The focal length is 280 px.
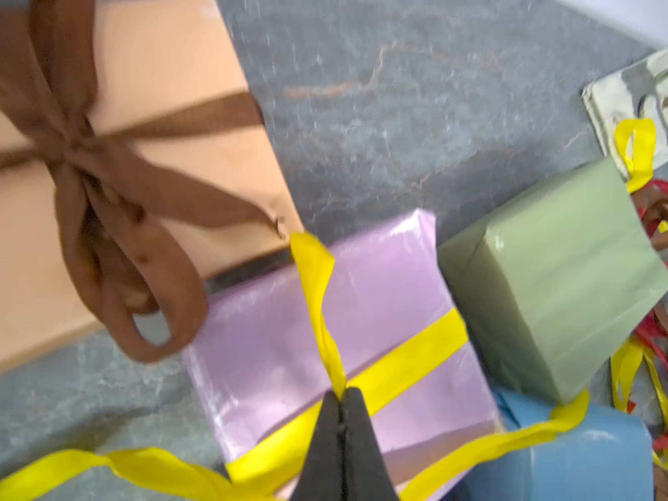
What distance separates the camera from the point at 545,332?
201mm

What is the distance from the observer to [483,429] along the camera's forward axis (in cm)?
15.3

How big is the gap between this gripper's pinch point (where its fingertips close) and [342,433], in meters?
0.02

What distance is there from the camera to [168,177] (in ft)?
0.41

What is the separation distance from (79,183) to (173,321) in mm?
64

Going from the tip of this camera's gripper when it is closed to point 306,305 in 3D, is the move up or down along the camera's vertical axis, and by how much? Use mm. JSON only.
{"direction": "up", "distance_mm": 26}

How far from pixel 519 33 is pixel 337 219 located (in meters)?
0.32

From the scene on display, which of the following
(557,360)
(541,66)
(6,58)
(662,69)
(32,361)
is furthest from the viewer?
(662,69)

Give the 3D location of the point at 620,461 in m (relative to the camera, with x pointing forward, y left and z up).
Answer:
(0.190, -0.194, -0.134)

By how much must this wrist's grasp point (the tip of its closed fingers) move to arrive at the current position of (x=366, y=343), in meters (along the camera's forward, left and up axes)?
(0.041, -0.015, 0.007)

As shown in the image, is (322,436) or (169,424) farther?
(169,424)

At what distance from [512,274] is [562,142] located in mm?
239

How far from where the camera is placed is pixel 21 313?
0.11 m

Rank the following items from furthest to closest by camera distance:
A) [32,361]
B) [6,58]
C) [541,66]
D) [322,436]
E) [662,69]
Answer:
[662,69] > [541,66] > [32,361] > [6,58] > [322,436]

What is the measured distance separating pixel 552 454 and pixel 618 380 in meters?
0.23

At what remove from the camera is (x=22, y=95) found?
0.11 meters

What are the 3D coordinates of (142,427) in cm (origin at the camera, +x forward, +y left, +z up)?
(17.2, 11.5, -10.0)

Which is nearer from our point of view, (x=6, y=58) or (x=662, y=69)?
(x=6, y=58)

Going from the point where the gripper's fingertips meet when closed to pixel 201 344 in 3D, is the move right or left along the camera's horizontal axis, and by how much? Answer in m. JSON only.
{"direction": "left", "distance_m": 0.055}

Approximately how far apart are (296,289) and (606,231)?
0.27 m

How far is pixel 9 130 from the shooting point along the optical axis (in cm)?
11.1

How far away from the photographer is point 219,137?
137mm

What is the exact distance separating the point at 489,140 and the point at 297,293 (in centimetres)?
27.1

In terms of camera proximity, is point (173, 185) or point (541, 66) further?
point (541, 66)

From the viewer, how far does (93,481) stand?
0.532ft

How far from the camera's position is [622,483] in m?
0.19

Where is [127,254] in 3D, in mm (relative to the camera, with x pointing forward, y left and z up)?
(117, 85, -2)
